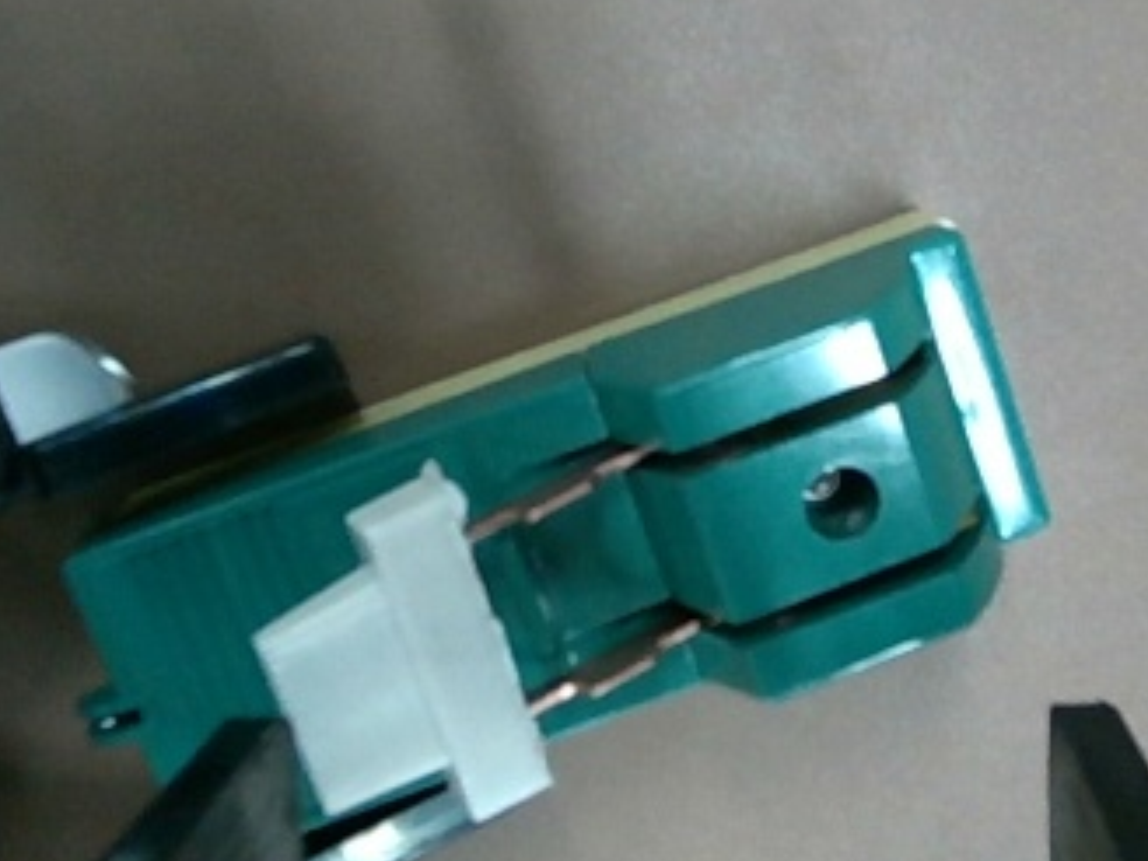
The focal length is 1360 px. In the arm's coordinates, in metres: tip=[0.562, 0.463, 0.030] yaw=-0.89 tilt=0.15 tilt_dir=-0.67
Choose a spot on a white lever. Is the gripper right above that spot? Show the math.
White lever: pixel (414, 656)
Where the gripper would land: (651, 652)
Gap right in the picture ≈ -0.030 m
Gap up in the picture ≈ 0.019 m
Picture right, in the arm's axes = (cos(yaw), sin(yaw)) = (cos(-0.89), sin(-0.89)) = (0.629, -0.777)
Picture up, in the arm's axes = (-sin(yaw), cos(yaw)) = (0.777, 0.629)
Move = gap right · picture right + gap up · picture up = -0.030 · (0.629, -0.777) + 0.019 · (0.777, 0.629) = (-0.004, 0.035) m
Target = tip + move = (0.562, 0.463) + (-0.004, 0.035) = (0.558, 0.498) m
Distance to move = √((-0.004)² + 0.035²) = 0.035 m
Lined up (within 0.02 m)? 0.035 ≥ 0.02, so no
